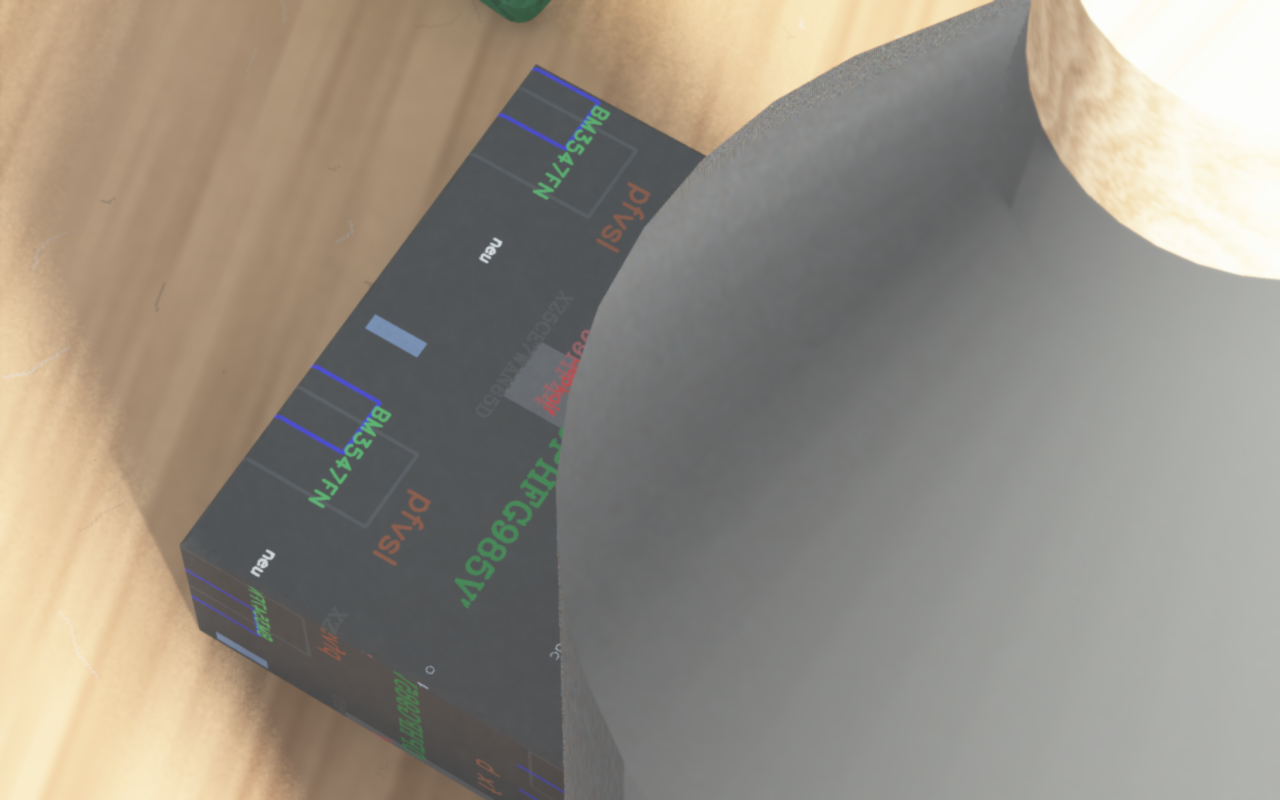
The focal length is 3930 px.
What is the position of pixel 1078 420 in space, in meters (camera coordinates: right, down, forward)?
(0.027, 0.001, 0.243)

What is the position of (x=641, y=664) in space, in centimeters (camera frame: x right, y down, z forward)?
(0.0, 1.9, 27.9)

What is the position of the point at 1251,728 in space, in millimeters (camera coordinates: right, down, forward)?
(40, 21, 254)

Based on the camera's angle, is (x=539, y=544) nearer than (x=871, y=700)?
No

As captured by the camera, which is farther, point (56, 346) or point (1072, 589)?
point (56, 346)

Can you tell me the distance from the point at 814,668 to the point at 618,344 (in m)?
0.036

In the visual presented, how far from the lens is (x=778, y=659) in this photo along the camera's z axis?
26.7cm

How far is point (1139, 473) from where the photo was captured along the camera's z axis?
9.57 inches

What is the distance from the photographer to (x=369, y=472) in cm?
51.7

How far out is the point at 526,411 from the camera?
52.1 centimetres

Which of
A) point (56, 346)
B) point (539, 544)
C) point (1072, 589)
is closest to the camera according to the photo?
point (1072, 589)

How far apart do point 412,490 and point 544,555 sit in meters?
0.020

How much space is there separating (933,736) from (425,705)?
0.254m

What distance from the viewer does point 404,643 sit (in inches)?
19.92

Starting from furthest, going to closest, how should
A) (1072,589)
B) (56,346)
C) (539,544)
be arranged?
(56,346), (539,544), (1072,589)

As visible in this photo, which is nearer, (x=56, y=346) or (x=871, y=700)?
(x=871, y=700)

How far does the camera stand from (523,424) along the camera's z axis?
0.520 meters

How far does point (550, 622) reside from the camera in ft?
1.665

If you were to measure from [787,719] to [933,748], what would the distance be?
0.012m

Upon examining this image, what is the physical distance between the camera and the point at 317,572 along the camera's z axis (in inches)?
20.09

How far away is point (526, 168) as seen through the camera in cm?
53.8

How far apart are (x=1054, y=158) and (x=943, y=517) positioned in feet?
0.097
